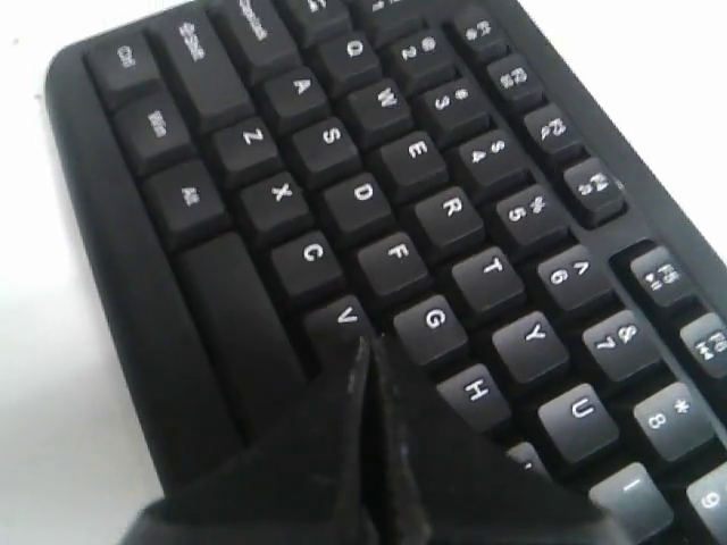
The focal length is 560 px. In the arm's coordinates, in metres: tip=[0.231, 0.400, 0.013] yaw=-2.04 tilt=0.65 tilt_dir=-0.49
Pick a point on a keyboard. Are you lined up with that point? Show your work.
Keyboard: pixel (301, 175)
Going straight down, the gripper lands at: (368, 408)
Gap right in the picture ≈ -0.018 m
Gap up in the picture ≈ 0.060 m
Picture right, in the arm's axes = (cos(yaw), sin(yaw)) = (cos(-2.04), sin(-2.04)) = (-0.452, -0.892)
Picture up, in the arm's axes = (-sin(yaw), cos(yaw)) = (0.892, -0.452)
Move = gap right * picture right + gap up * picture up = -0.018 * (-0.452, -0.892) + 0.060 * (0.892, -0.452) = (0.062, -0.011) m
Goal = tip + move = (0.231, 0.400) + (0.062, -0.011) = (0.293, 0.389) m
Distance to move = sqrt(0.062^2 + (-0.011)^2) = 0.063 m
Lined up (within 0.02 m)? 0.063 >= 0.02, so no
